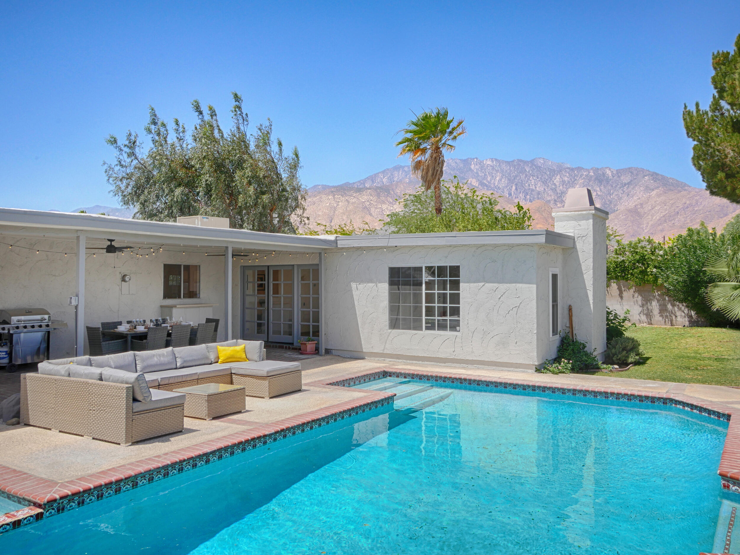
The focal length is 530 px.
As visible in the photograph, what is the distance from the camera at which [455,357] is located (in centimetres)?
1115

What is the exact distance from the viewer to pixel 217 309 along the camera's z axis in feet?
47.4

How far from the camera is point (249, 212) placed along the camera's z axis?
27.6m

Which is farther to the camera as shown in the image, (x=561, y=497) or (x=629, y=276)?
(x=629, y=276)

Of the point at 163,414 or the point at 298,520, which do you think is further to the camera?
the point at 163,414

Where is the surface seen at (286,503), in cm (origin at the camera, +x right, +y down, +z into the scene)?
(-76, 206, 484)

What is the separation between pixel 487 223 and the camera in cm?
1847

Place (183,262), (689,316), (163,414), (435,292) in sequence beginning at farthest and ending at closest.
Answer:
(689,316) → (183,262) → (435,292) → (163,414)

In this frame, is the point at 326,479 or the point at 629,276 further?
the point at 629,276

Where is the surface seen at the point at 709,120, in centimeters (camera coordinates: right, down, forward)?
(903, -416, 1415)

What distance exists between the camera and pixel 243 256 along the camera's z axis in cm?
1468

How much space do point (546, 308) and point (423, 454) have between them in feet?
17.9

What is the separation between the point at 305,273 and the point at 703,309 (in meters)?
11.8

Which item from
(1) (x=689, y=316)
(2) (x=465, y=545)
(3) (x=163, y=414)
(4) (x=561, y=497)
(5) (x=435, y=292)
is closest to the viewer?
(2) (x=465, y=545)

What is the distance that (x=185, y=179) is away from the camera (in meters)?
27.9

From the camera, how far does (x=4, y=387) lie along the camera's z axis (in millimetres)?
8391

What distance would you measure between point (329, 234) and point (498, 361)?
48.1 feet

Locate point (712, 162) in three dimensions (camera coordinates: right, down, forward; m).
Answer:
(9.21, -3.08, 14.31)

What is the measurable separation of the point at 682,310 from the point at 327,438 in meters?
14.3

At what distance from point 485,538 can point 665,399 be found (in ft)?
18.4

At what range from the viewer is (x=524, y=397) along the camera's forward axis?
912 centimetres

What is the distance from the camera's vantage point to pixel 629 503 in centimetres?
491

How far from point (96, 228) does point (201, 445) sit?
4028 mm
